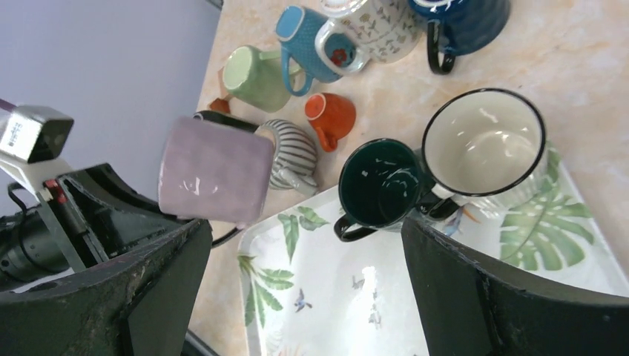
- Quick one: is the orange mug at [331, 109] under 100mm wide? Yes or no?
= yes
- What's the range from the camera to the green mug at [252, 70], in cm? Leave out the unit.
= 48.1
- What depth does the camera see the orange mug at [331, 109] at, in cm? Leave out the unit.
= 42.4
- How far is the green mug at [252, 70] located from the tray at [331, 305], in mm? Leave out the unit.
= 353
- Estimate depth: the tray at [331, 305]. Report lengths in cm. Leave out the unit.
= 41.3
